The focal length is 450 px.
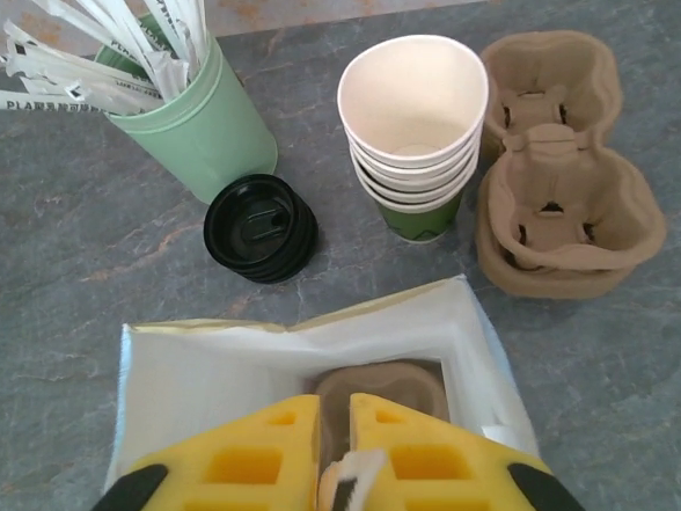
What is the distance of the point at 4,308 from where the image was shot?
48.4cm

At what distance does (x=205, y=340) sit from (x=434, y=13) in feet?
1.60

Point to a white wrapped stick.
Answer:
[367,466]

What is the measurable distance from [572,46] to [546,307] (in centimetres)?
21.1

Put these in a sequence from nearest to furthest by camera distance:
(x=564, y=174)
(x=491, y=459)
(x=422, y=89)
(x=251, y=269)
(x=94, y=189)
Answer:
(x=491, y=459), (x=422, y=89), (x=564, y=174), (x=251, y=269), (x=94, y=189)

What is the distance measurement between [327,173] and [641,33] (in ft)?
1.11

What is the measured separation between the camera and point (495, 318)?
381 mm

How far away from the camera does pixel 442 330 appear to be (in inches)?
5.02

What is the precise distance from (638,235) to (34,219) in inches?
23.36

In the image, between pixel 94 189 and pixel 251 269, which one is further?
pixel 94 189

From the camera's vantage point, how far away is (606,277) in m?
0.30

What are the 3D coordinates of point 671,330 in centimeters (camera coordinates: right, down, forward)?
(25.6, 5.8, 35.2)

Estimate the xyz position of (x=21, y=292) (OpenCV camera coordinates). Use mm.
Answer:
(-349, 41, 487)

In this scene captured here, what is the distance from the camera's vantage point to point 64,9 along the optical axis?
1.084ft

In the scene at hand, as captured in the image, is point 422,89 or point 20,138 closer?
point 422,89

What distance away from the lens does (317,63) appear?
0.51m

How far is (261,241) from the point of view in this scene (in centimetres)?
40.0

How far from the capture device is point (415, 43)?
0.27 metres
